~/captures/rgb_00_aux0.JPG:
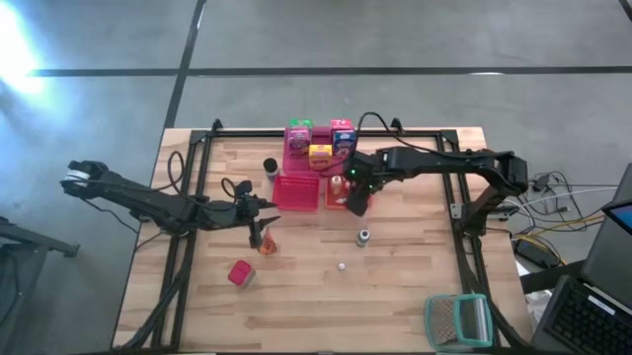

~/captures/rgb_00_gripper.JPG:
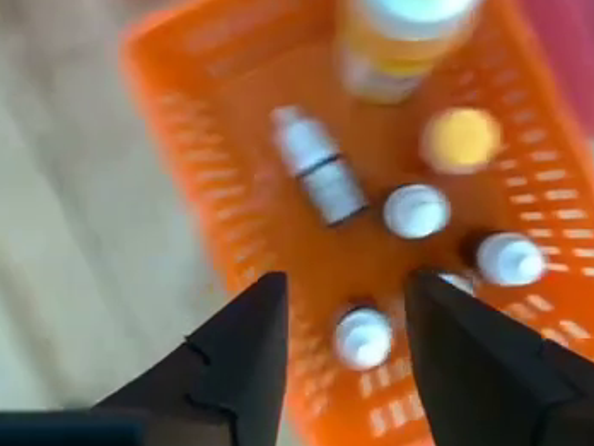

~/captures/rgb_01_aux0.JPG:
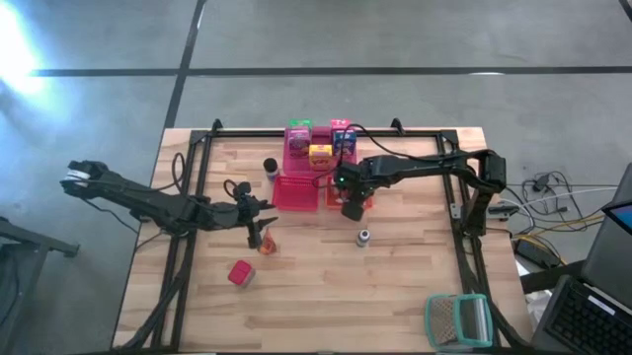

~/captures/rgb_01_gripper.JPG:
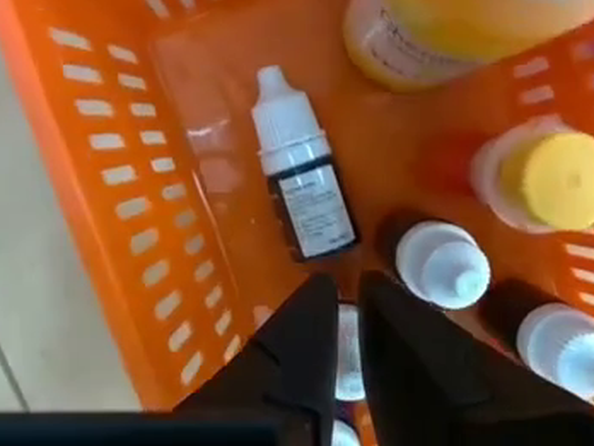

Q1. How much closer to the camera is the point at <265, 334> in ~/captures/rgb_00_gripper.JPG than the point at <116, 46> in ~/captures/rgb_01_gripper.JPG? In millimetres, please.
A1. 49 mm.

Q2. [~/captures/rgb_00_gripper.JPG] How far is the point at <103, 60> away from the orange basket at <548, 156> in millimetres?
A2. 171 mm.

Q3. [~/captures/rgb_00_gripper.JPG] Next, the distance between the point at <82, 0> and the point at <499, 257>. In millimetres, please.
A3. 187 mm.

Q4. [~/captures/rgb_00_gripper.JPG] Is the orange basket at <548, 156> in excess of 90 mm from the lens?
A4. Yes.

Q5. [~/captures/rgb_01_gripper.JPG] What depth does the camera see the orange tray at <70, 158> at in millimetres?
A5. 95 mm.

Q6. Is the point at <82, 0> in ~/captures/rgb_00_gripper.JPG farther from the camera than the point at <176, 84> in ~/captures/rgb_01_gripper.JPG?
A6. Yes.

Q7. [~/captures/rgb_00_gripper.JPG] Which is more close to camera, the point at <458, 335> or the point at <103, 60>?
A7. The point at <458, 335>.

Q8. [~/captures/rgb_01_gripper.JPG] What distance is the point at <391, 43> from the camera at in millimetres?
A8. 103 mm.

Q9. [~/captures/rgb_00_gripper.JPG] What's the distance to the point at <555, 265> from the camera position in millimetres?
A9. 201 mm.

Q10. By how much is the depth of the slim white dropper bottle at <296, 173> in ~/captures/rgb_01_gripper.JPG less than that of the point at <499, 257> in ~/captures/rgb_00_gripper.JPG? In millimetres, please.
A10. 44 mm.

